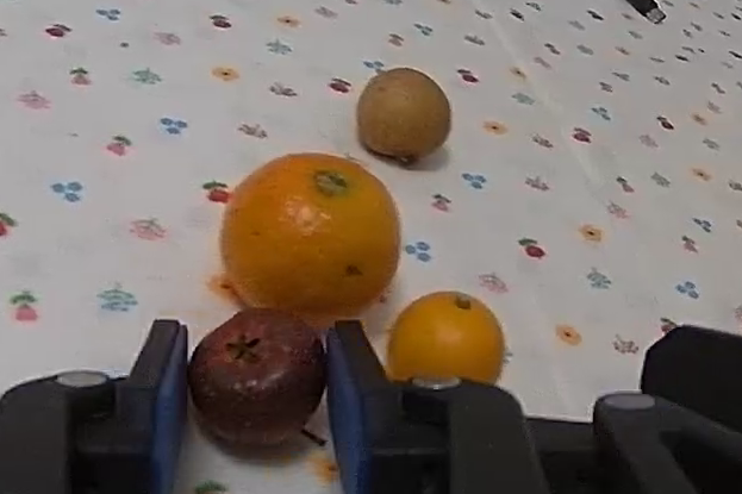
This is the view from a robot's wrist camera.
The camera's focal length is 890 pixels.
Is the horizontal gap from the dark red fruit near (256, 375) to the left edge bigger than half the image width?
no
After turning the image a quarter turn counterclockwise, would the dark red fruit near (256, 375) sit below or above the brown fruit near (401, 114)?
below
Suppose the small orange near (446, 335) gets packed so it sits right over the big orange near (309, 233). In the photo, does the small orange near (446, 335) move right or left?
left
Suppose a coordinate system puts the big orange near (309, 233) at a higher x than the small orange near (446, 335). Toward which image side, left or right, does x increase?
left
